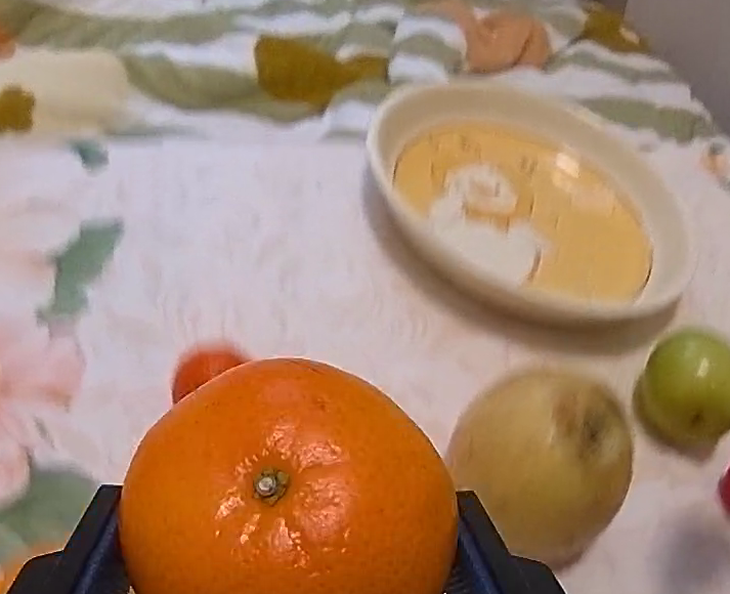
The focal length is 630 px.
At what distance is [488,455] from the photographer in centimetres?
20.7

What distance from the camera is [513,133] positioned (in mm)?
416

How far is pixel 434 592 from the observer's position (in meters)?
0.094

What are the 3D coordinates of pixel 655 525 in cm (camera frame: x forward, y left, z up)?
(24.6, -13.2, -9.8)

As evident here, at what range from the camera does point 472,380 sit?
0.280m

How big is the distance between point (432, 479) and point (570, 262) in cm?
26.8

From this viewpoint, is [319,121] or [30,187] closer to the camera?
[30,187]

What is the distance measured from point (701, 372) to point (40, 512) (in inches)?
11.03

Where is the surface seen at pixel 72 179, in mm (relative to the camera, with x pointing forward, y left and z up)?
(323, 162, 68)

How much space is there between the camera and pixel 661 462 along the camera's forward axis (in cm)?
26.9

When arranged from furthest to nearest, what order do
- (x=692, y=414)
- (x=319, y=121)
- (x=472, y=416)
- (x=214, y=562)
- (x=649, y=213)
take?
(x=319, y=121) > (x=649, y=213) > (x=692, y=414) > (x=472, y=416) > (x=214, y=562)

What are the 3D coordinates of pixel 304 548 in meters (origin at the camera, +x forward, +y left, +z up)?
(0.083, 0.008, -0.035)

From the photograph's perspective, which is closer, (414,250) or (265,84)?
(414,250)

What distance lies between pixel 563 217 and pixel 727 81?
40.01 inches

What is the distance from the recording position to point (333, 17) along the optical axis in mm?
920

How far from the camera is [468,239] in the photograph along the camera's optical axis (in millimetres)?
336

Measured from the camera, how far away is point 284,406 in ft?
0.315

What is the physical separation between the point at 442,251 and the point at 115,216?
0.551ft

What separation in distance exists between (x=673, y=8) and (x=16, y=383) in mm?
1451

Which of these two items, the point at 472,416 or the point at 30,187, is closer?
the point at 472,416

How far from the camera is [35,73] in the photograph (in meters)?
0.636

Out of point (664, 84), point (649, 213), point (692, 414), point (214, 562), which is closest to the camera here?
point (214, 562)

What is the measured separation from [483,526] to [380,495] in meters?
0.023
